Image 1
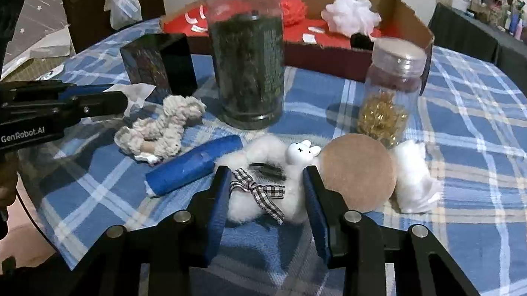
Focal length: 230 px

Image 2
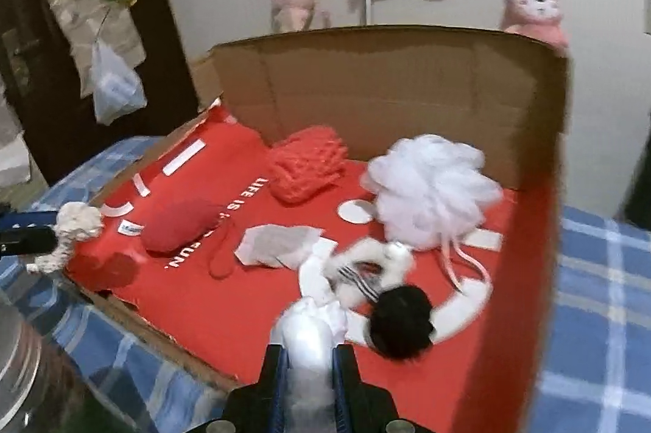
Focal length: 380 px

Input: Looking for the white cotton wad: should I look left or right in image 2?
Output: Left.
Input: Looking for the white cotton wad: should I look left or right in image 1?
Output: Right.
